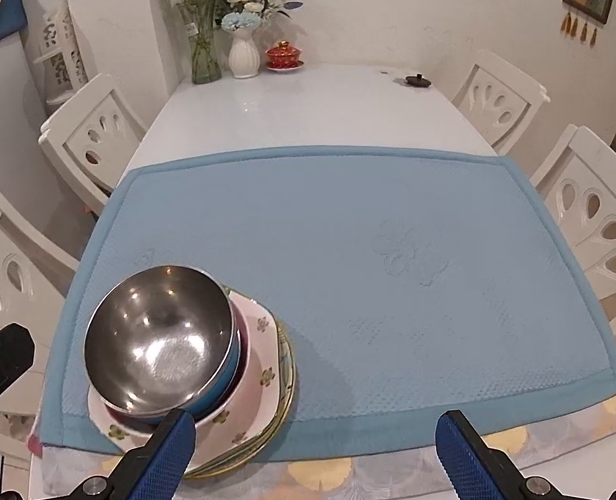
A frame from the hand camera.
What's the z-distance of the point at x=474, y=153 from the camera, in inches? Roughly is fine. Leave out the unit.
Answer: 25
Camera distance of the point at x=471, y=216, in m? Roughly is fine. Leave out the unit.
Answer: 0.48
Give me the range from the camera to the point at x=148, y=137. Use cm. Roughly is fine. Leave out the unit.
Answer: 70
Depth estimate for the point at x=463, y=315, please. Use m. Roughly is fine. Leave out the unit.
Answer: 0.36
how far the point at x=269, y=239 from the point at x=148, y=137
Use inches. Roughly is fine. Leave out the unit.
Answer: 19
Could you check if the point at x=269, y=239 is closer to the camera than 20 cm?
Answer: Nope.
